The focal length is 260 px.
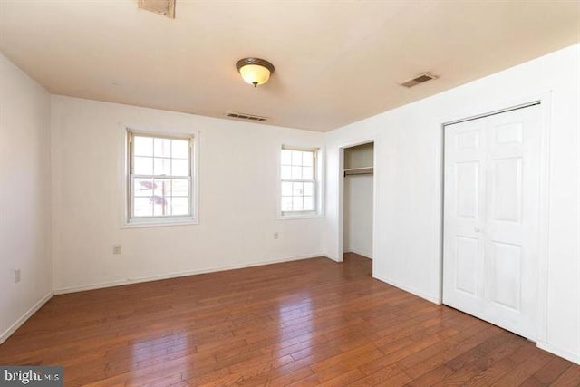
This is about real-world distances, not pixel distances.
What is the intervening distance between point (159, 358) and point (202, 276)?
193 cm

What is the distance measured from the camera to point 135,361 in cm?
198

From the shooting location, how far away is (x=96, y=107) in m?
3.38

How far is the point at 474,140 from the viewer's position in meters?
2.71

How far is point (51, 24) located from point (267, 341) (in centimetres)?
291

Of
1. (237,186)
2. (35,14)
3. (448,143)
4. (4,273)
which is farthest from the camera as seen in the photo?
(237,186)

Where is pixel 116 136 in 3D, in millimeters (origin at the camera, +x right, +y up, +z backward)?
(-2334, 768, -3496)

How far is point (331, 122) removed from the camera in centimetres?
436

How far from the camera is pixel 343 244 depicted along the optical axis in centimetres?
549

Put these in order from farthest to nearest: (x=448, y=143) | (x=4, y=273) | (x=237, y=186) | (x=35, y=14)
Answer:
1. (x=237, y=186)
2. (x=448, y=143)
3. (x=4, y=273)
4. (x=35, y=14)

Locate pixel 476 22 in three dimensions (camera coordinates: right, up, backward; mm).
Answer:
(1256, 1155, -1753)

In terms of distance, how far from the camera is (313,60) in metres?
2.28

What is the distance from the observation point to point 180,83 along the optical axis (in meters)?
2.81

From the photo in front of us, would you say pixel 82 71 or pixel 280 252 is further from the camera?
pixel 280 252

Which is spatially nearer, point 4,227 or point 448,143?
point 4,227

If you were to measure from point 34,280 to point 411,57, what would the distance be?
4344mm

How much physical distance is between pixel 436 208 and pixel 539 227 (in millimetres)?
942

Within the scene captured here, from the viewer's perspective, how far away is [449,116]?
9.46ft

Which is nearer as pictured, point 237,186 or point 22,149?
point 22,149

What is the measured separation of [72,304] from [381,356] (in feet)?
10.9

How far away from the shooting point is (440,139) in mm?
2994

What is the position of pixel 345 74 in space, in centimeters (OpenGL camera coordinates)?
(55, 117, -256)

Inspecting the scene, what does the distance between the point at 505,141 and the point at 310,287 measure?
270cm
